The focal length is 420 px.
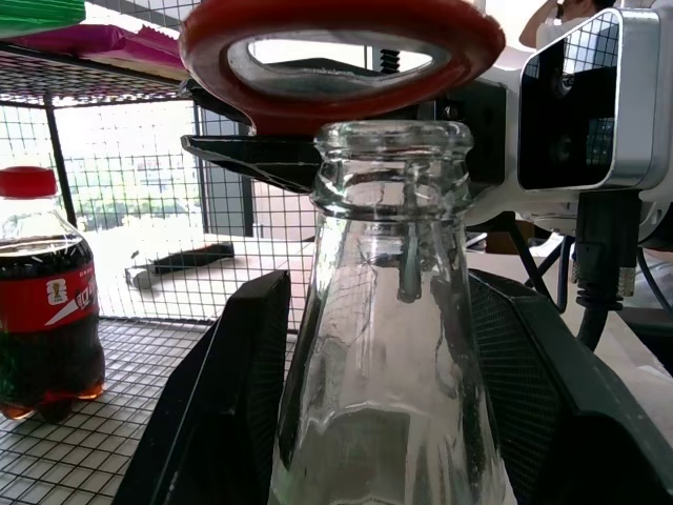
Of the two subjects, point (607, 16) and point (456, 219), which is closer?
point (456, 219)

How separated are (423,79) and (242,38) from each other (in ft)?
0.122

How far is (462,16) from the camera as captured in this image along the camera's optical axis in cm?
5.7

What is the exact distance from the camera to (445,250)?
3.01 inches

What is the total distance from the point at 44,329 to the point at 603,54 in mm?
305

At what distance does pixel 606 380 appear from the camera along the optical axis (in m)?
0.061

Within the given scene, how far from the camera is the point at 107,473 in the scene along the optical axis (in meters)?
0.224

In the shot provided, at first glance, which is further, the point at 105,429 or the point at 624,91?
the point at 105,429

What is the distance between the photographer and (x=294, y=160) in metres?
0.114

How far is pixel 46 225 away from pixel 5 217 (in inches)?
0.80

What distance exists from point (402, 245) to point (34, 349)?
276 mm

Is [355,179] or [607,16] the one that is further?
[607,16]

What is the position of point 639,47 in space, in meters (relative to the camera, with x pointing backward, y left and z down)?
(-0.097, -0.071, -0.049)

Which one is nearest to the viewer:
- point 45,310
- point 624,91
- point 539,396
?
point 539,396

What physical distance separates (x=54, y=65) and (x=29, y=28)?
6.8 centimetres

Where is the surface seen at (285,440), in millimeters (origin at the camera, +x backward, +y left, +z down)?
(-79, 10, 36)

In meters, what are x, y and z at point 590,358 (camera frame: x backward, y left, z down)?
(-0.064, -0.039, 0.016)

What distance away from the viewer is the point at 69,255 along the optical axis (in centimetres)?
25.5

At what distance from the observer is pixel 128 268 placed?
1.697ft

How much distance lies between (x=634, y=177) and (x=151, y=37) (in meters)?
0.216

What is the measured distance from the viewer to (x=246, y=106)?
0.293 feet

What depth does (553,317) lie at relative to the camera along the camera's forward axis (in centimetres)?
7.5

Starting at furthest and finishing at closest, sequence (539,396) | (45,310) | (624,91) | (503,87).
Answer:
(45,310) → (503,87) → (624,91) → (539,396)
